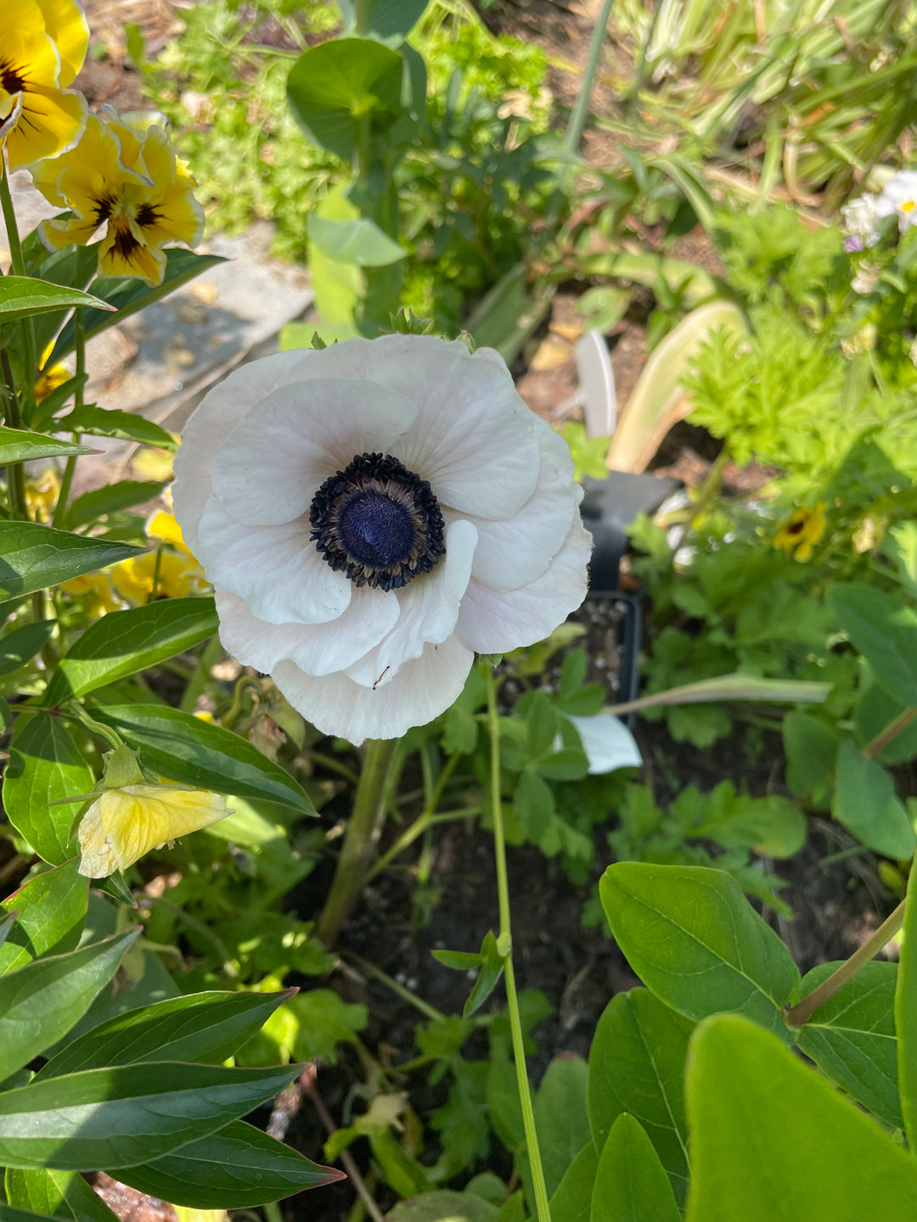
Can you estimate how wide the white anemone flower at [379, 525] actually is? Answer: 78 millimetres
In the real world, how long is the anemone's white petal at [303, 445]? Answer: 39 millimetres
